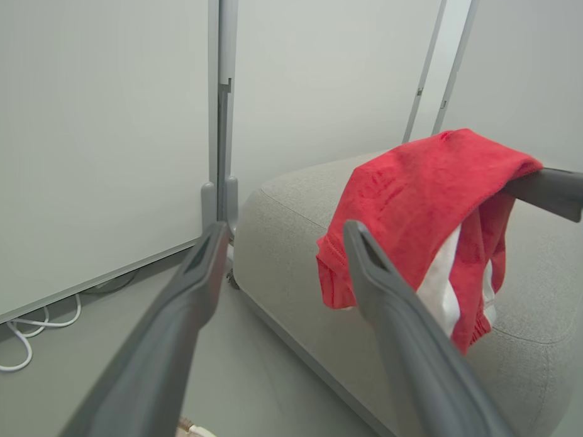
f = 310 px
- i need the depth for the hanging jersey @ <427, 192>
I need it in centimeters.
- 17.7 cm from the camera.
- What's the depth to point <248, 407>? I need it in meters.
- The camera is 0.563 m from point <248, 407>.
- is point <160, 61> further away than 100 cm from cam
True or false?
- false
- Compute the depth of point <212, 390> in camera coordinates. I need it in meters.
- That's 0.581 m.
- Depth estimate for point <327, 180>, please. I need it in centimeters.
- Maybe 59.2 cm.
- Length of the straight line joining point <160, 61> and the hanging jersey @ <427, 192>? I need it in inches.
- Estimated: 24.6 in.
